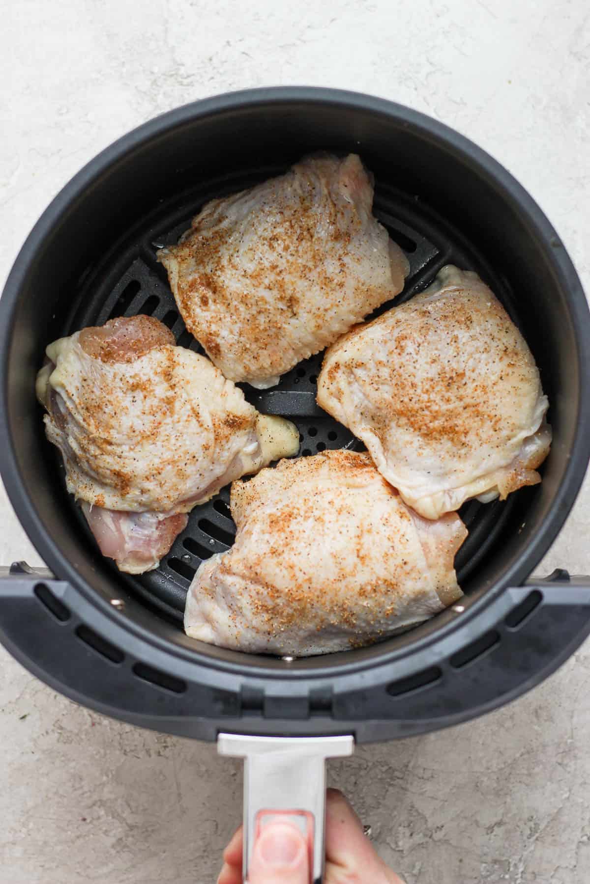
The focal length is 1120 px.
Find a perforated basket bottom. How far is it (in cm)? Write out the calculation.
Position in the image: (296, 390)
Edges: (130, 584), (381, 181)
Apparent size = √((381 − 130)² + (584 − 181)²) = 475 px
Physical size ≈ 19.0 cm
Distance from the camera = focal length × physical size / apparent size = 1120 × 19.0 / 475 = 44.8 cm
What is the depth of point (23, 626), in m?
0.366
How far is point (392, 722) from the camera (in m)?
0.363
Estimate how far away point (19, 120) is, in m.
0.459
